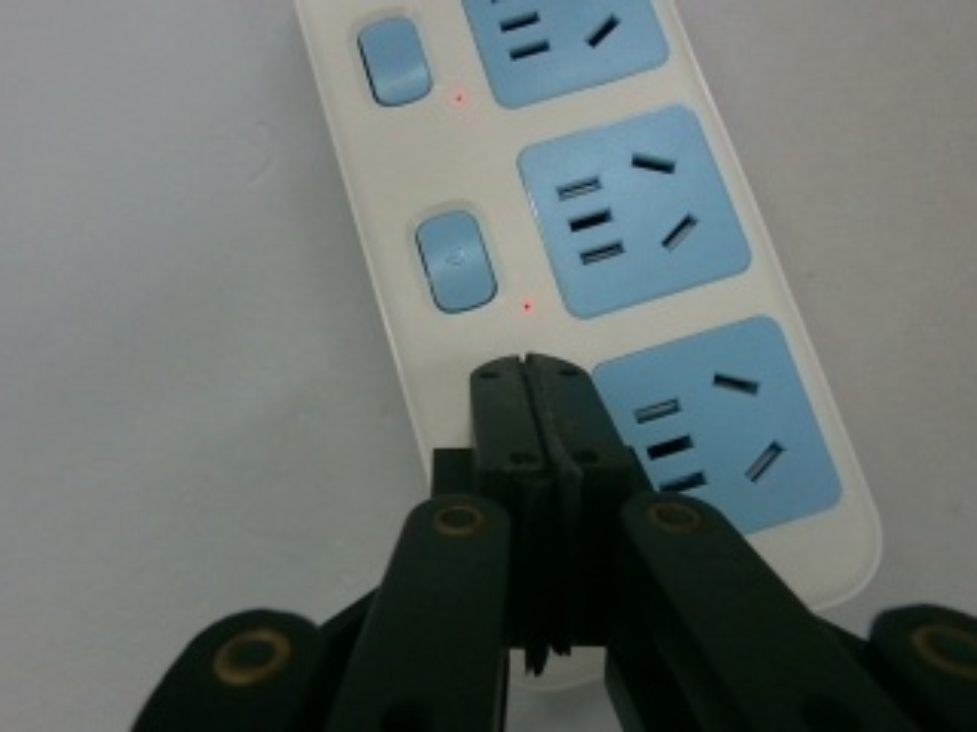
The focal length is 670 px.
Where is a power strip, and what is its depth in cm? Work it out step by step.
Position in the image: (633, 215)
Edges: (399, 365), (765, 228)
Size in the image = sqrt((765 - 399)^2 + (365 - 228)^2) = 391 px
Real size: about 7.0 cm
Distance = focal length * real size / size in the image = 670 * 7.0 / 391 = 12.0 cm
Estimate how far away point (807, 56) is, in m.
0.158
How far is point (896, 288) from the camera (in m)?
0.147
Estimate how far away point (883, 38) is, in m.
0.158
